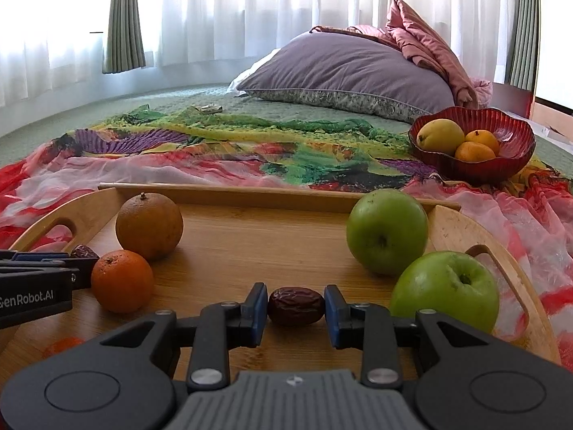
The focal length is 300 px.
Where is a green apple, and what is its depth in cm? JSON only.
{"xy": [385, 223], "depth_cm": 17.8}
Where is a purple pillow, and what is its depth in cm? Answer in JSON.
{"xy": [330, 70], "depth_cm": 78.6}
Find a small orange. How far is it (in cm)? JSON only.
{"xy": [121, 276], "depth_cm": 14.7}
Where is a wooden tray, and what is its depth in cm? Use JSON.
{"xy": [242, 236], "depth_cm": 23.5}
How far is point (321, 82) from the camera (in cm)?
79.3
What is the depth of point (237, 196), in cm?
27.1
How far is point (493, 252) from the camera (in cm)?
17.6
